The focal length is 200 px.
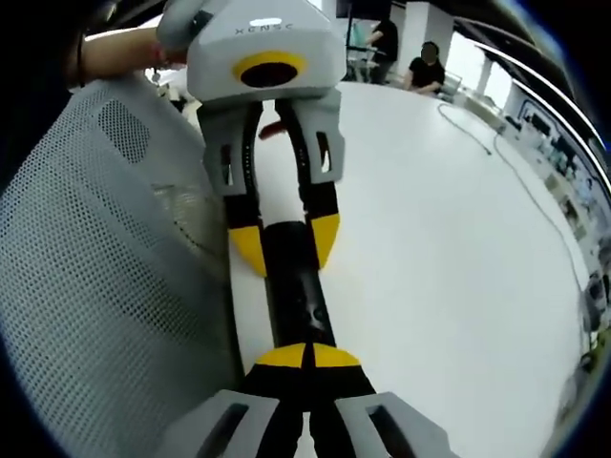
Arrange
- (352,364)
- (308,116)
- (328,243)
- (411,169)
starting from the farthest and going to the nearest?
(411,169), (328,243), (308,116), (352,364)

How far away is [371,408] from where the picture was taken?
0.049m

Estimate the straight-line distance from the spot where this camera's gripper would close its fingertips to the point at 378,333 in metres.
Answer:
0.047

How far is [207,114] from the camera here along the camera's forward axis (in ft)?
0.302

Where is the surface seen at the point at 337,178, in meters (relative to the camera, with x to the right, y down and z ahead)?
(0.020, -0.044, 0.125)

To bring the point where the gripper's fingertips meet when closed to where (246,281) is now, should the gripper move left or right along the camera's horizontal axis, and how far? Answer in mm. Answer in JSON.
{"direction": "left", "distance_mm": 61}

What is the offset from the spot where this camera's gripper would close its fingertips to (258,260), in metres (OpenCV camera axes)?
(-0.046, -0.045, 0.016)

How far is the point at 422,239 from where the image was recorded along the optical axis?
185mm

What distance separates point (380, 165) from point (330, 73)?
0.665 ft

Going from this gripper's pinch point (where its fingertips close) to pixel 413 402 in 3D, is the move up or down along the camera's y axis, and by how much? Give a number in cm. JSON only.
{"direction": "down", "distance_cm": 6.7}

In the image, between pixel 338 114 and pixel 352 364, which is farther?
pixel 338 114

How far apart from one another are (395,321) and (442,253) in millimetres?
94

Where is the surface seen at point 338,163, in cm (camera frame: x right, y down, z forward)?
(2.1, -5.3, 12.1)

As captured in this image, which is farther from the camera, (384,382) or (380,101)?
(380,101)

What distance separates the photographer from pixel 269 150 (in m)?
0.262

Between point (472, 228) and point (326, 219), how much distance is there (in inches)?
8.25

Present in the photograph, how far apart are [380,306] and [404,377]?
0.063 meters

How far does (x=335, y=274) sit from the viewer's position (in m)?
0.165

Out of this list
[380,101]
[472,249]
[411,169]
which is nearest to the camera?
[472,249]

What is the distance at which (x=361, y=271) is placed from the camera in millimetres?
166

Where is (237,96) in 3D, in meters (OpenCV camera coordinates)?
(-0.038, -0.081, 0.083)

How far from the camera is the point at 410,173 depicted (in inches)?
9.58

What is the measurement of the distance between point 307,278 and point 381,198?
0.132 meters

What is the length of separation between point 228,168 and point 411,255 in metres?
0.172

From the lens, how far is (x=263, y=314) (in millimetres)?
147

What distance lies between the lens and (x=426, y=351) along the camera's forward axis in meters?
0.127

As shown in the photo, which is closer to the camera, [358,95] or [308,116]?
[308,116]
